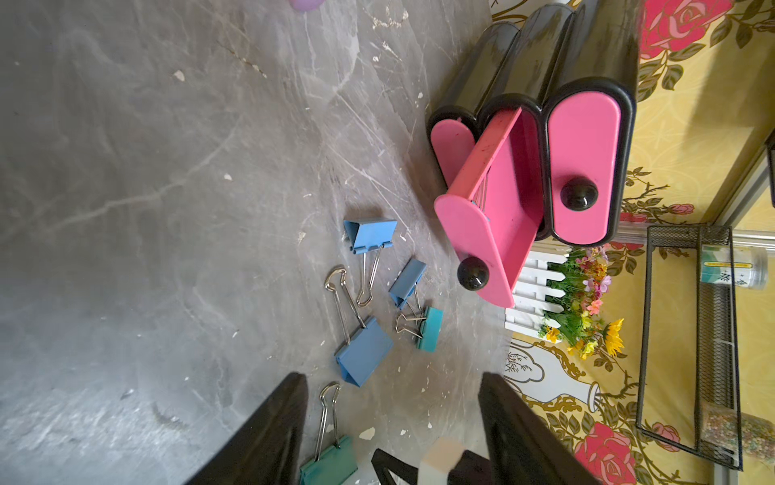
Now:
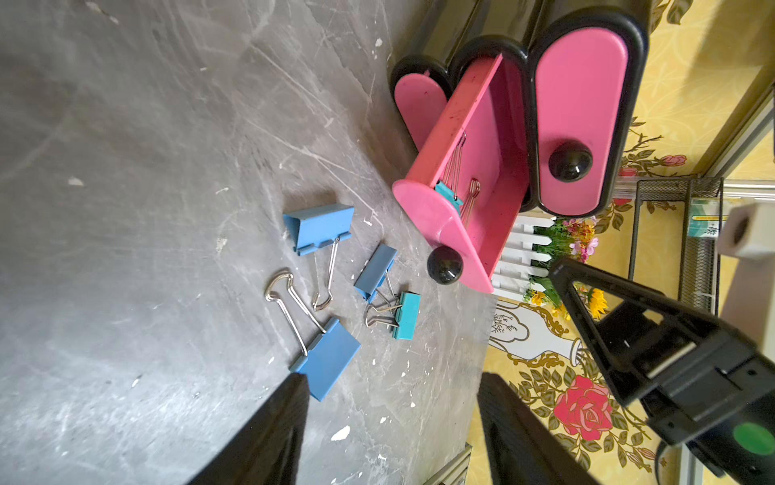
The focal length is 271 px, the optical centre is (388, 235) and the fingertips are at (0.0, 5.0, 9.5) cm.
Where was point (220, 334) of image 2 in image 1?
[291, 310]
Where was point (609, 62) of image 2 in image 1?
[606, 118]
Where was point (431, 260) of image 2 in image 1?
[461, 269]
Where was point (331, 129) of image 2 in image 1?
[382, 158]
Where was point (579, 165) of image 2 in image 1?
[586, 197]
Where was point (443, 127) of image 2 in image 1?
[476, 157]
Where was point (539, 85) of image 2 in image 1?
[551, 132]
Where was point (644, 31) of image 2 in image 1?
[632, 95]
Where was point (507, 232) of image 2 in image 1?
[526, 255]
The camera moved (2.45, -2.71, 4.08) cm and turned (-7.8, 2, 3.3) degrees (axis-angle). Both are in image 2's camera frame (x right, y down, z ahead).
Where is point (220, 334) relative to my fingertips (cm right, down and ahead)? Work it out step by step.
In image 1: (291, 310)
Lens distortion: small
Without the rotation = (291, 310) rotated by (7.8, -2, -3.3) degrees = (287, 278)
Disparity in x = 287 - 220 = 67 px
Pixels from centre = 287 - 388 = -101 px
Depth = (focal length * move right - pixels from centre * move ahead) / disparity = (271 * 2.45 - (-101) * 4.08) / 67 = (663.95 - (-412.08)) / 67 = 1076.03 / 67 = 16.1 cm
Right of the camera: about -10.0 cm
Down from the camera: about 5.5 cm
From the fingertips = (right, down, depth) - fingertips = (-10.0, 5.5, 16.1) - (0.0, 5.0, 9.5) = (-10.0, 0.5, 6.6) cm
Between the fingers? no
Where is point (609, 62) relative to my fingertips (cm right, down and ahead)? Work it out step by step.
In image 1: (606, 118)
Lens distortion: small, but non-square pixels can throw off triangulation
Estimated depth: about 17.6 cm
Right of the camera: about 14.4 cm
Down from the camera: about -10.5 cm
From the fingertips = (right, down, depth) - fingertips = (14.4, -10.5, 17.6) - (0.0, 5.0, 9.5) = (14.4, -15.5, 8.1) cm
Between the fingers? no
